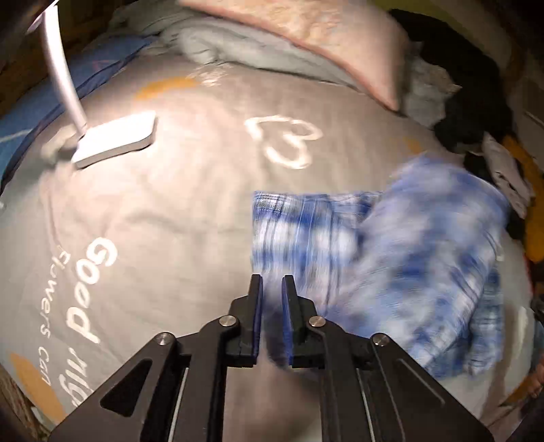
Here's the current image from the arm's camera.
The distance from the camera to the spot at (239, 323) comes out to 7.7 cm.
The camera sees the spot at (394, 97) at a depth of 38.8 cm.
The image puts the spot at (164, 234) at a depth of 18.2 cm.
